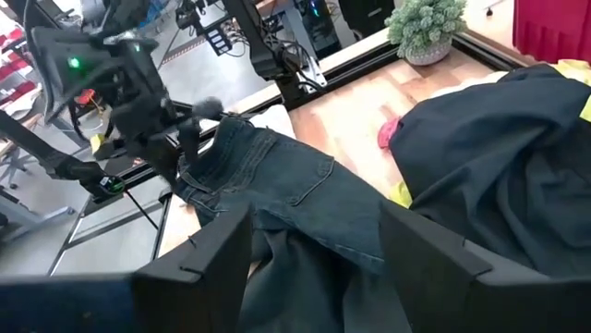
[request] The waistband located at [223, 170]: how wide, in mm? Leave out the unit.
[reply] 90
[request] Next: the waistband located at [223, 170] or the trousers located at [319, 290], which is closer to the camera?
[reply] trousers
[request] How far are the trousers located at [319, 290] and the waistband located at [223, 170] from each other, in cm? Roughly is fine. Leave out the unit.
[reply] 25
